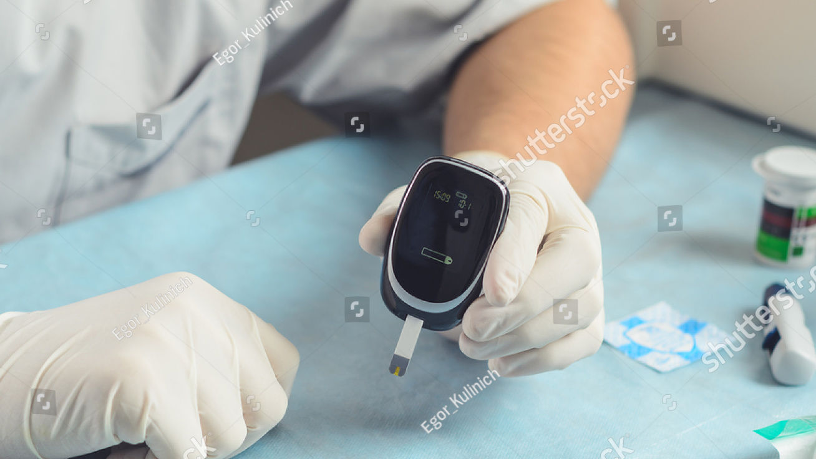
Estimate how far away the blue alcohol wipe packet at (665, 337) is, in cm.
93.0
